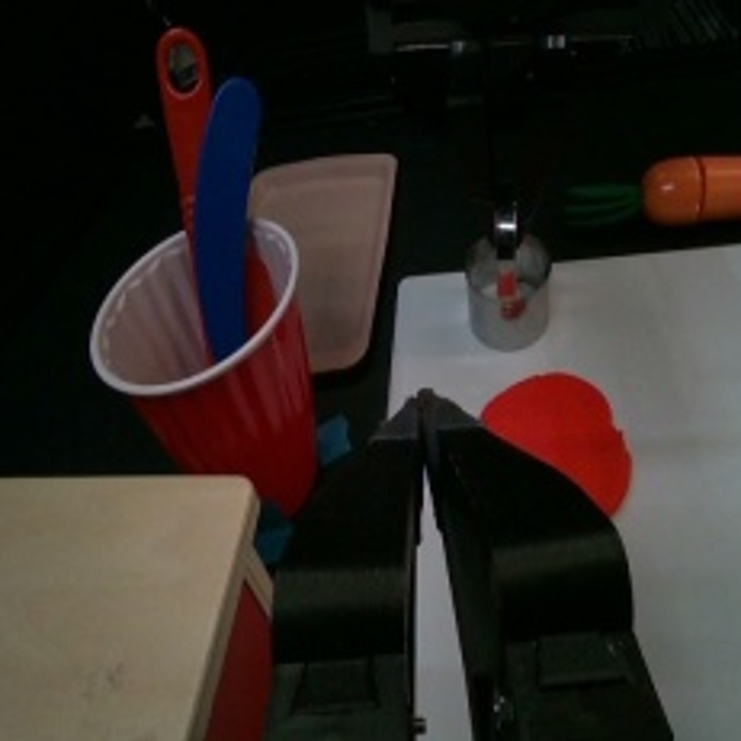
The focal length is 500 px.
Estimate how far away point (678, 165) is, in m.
0.36
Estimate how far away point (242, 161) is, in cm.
25.6
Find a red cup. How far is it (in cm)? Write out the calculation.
Pixel: (248, 415)
Edges: (110, 386), (305, 363)
Size in pixels = √((305 - 110)² + (386 - 363)²) = 196 px
Real size ≈ 8.4 cm
Distance from the camera = focal length · real size / size in pixels = 500 · 8.4 / 196 = 21.4 cm
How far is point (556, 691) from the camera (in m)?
0.07
